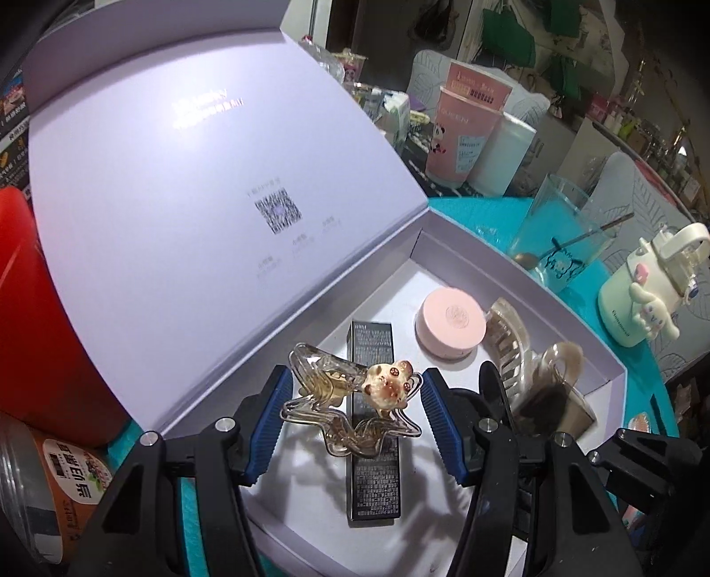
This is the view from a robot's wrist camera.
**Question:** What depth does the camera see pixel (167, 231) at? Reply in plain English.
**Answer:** Depth: 3.8 inches.

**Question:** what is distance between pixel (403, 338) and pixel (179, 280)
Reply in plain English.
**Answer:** approx 5.7 inches

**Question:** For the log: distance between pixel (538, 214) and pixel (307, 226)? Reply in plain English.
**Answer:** About 7.7 inches.

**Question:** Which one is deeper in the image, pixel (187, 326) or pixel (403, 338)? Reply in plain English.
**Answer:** Pixel (403, 338), it's more distant.

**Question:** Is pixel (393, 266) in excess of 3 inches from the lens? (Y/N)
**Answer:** Y

